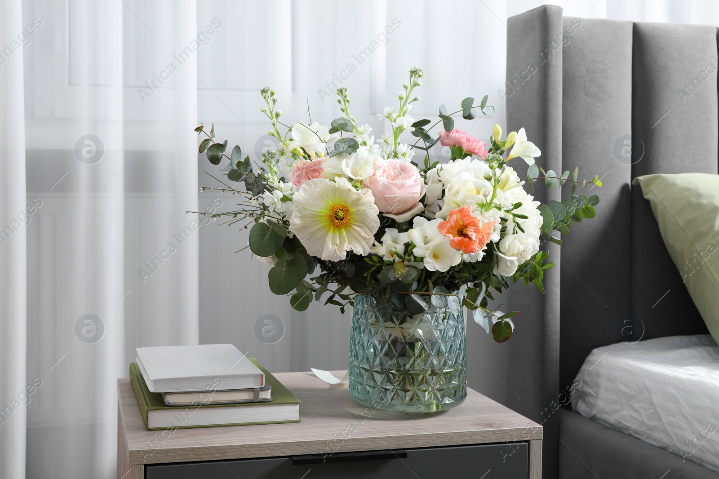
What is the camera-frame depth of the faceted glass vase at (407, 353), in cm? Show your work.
Edges: (349, 353), (465, 353)
Actual size across the view ≈ 14.3 cm
Apparent size = 465 − 349 = 116 px
Focal length ≈ 1560 px
Distance from the camera = focal length × actual size ÷ apparent size = 1560 × 14.3 ÷ 116 = 192.3 cm
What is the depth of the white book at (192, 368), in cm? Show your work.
Edges: (142, 376), (262, 372)
Actual size across the view ≈ 14.7 cm
Apparent size = √((262 − 142)² + (376 − 372)²) = 120 px
Distance from the camera = focal length × actual size ÷ apparent size = 1560 × 14.7 ÷ 120 = 191.1 cm
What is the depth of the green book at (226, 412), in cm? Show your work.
Edges: (135, 398), (292, 393)
Actual size across the view ≈ 19.0 cm
Apparent size = √((292 − 135)² + (398 − 393)²) = 157 px
Distance from the camera = focal length × actual size ÷ apparent size = 1560 × 19.0 ÷ 157 = 188.8 cm
